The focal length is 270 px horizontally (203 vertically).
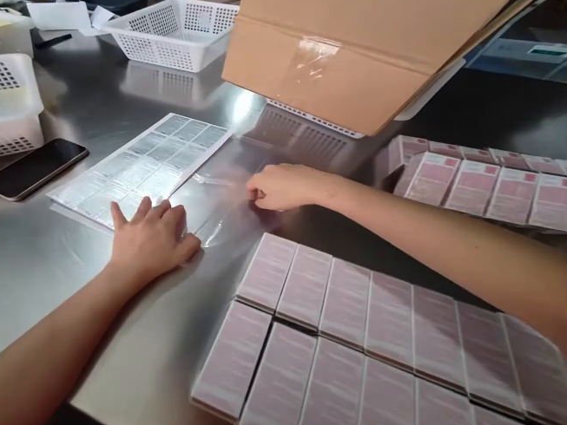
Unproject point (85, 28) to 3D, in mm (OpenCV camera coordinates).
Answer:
(-629, -799, 647)

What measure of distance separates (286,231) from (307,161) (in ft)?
0.725

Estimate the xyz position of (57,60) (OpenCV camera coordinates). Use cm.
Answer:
(-77.8, -70.1, 69.5)

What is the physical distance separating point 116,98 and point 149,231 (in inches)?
29.17

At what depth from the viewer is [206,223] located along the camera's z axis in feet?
1.304

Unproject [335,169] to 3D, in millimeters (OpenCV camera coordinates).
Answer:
(108, -124, 635)

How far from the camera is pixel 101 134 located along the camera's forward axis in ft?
2.203

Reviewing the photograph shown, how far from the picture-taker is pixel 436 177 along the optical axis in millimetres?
474

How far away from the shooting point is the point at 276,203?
0.346 m

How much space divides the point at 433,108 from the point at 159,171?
1.110 meters

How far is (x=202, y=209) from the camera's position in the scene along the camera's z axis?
40.8 centimetres

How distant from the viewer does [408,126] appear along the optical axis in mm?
1105

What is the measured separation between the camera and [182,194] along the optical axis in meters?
0.407

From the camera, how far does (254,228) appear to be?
0.423 m

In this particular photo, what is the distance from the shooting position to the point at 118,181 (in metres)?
0.390
